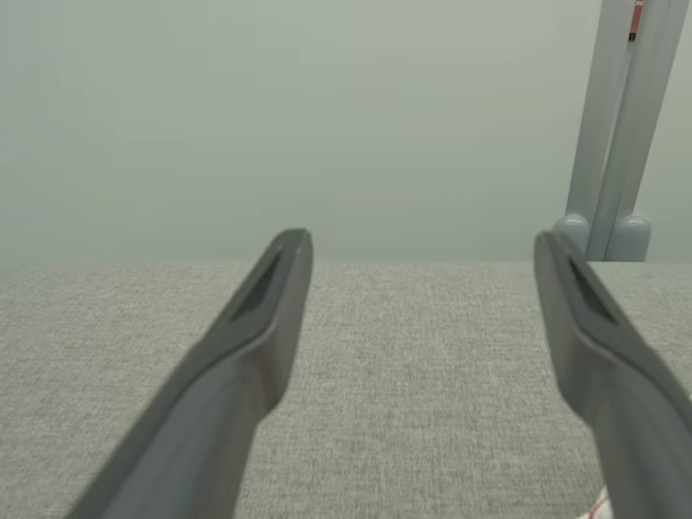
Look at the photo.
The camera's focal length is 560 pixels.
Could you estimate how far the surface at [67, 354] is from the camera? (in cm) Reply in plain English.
In this image, the depth of the surface at [67, 354] is roughly 25.1 cm.
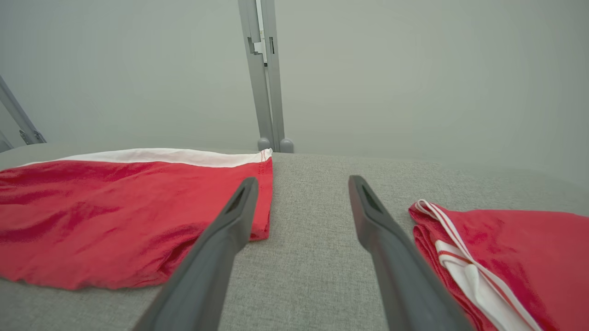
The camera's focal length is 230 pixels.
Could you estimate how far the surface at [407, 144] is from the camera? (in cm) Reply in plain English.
In this image, the depth of the surface at [407, 144] is roughly 58.7 cm.
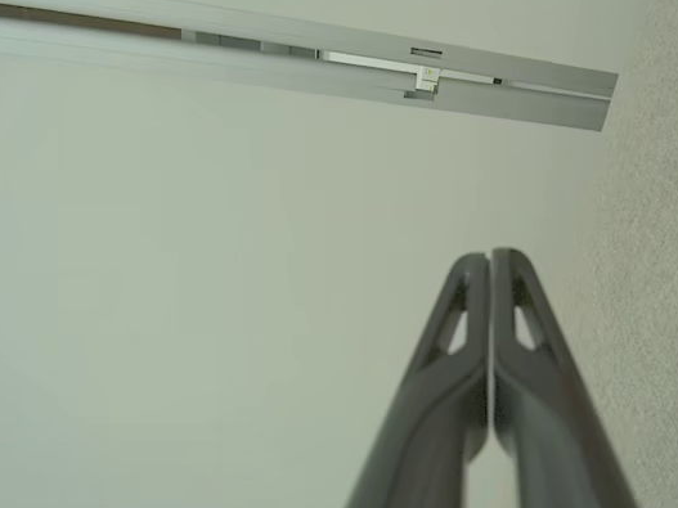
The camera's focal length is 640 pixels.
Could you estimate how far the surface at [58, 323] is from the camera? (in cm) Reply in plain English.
In this image, the depth of the surface at [58, 323] is roughly 100.7 cm.
